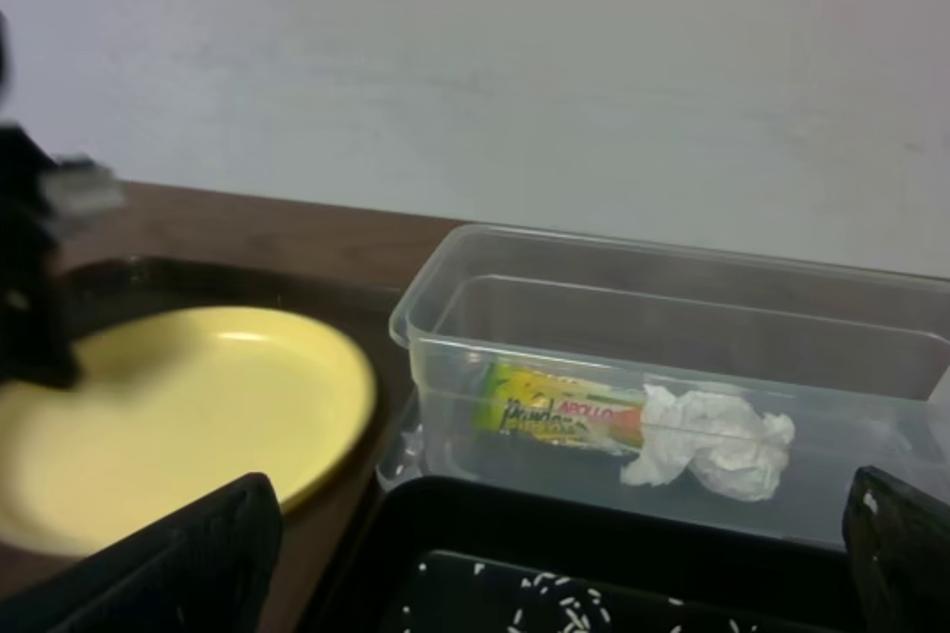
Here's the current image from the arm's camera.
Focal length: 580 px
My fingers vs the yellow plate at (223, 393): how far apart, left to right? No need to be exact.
Left: 20 centimetres.
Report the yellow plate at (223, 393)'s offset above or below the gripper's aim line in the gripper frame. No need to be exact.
Down: 12 centimetres.
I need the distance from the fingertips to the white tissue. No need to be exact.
18 centimetres.
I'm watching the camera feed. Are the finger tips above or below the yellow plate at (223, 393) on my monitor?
Below.
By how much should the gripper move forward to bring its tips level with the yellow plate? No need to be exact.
22 centimetres.
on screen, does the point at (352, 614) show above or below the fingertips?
Below.
